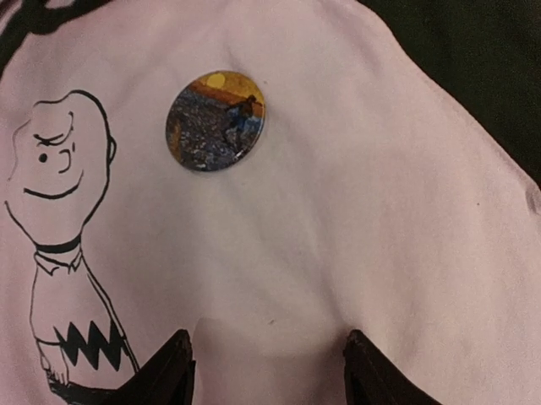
> By how much should the gripper move forward to bring its tips level with the T-shirt near (374,214) in meters?
0.024
> Sideways, where's the T-shirt near (374,214) compared to the fingertips in meters? Count right as positive.
+0.037
> Give the vertical distance between the gripper's pointing direction and the T-shirt near (374,214) in the hand-mounted camera view. (Unit: meters) Positive means up.
+0.041
